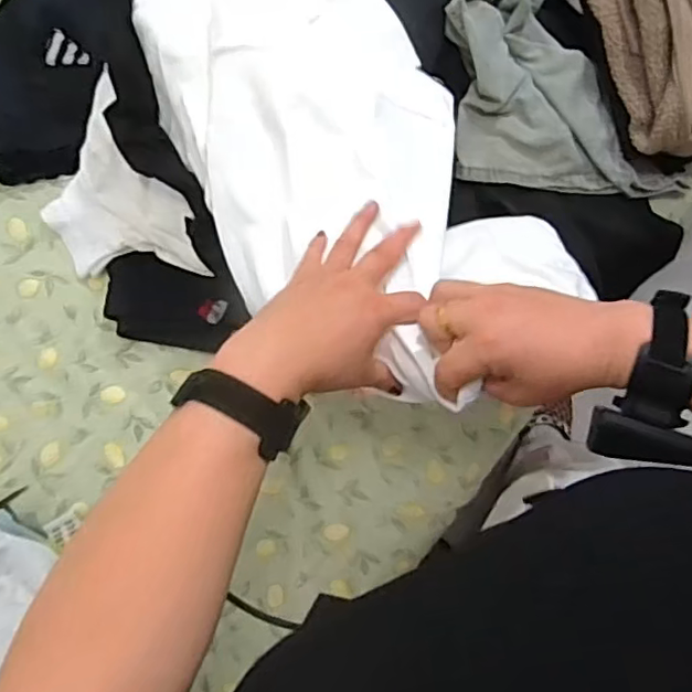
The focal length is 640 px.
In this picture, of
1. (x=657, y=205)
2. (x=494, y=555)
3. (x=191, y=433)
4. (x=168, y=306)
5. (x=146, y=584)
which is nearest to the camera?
(x=146, y=584)

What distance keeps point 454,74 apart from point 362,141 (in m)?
0.171

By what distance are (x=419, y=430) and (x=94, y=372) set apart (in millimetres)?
379

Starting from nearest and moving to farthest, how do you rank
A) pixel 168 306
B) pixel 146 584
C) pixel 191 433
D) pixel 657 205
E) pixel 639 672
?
pixel 146 584
pixel 191 433
pixel 639 672
pixel 657 205
pixel 168 306

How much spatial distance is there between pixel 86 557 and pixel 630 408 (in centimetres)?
30.2

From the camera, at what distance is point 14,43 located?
2.503 ft

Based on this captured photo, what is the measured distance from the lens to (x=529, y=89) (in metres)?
0.653

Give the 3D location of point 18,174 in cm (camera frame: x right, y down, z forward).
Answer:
(-36.5, -20.4, 80.2)

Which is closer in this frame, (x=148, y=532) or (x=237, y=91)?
(x=148, y=532)

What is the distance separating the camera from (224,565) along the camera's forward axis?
35.8 cm

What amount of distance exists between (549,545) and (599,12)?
537 millimetres

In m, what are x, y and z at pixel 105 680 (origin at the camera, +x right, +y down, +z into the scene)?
(-0.094, 0.135, 0.300)

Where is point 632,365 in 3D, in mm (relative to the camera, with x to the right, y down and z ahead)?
(170, 11, 354)

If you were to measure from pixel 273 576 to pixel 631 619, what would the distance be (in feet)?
1.389

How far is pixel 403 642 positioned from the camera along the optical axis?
50.2 cm

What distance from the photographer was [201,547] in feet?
1.125

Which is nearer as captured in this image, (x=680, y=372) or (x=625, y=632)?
(x=680, y=372)

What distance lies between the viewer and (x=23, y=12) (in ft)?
2.474

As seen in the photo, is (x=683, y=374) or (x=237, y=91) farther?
(x=237, y=91)

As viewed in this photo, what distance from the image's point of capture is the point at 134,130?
66.8 centimetres

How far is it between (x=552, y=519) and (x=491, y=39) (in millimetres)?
472

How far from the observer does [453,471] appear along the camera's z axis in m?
0.741

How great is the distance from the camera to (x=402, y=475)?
0.733 m
